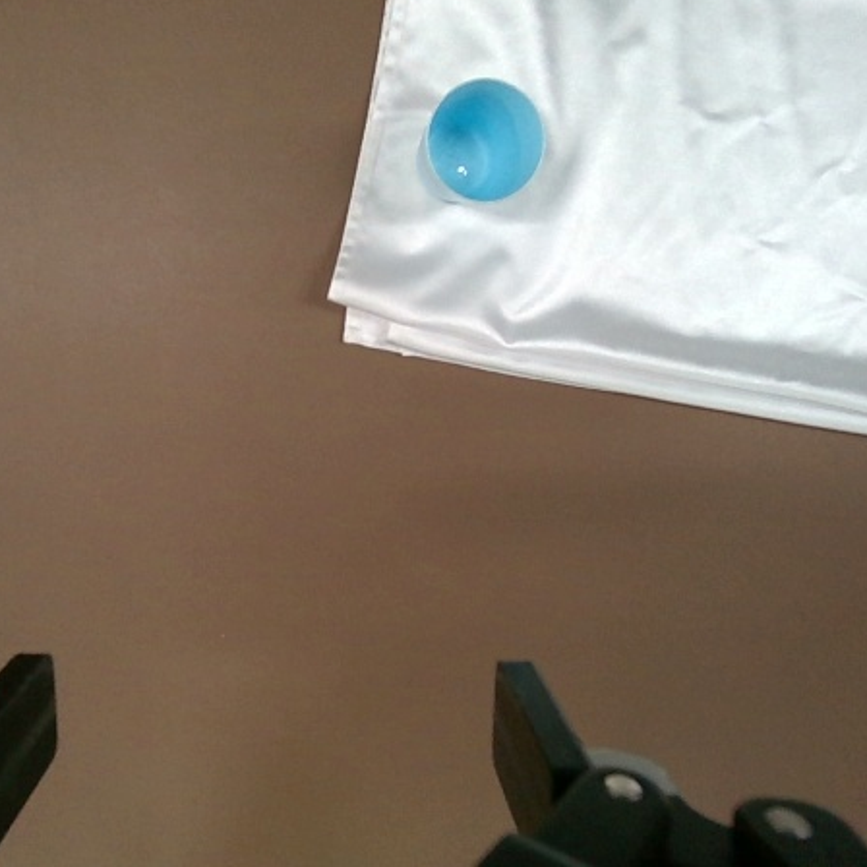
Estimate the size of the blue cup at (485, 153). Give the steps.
Physical span ≈ 8.0 cm
Edges: (485, 80), (485, 200)
Span in the image = 200 - 80 = 120 px
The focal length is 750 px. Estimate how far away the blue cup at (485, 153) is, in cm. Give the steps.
Distance = focal length * physical span / span in the image = 750 * 8.0 / 120 = 50.0 cm
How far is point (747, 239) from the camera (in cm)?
55.3
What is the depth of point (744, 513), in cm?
58.3
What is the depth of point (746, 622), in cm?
59.5
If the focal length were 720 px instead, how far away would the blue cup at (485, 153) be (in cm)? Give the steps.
Distance = focal length * physical span / span in the image = 720 * 8.0 / 120 = 48.0 cm
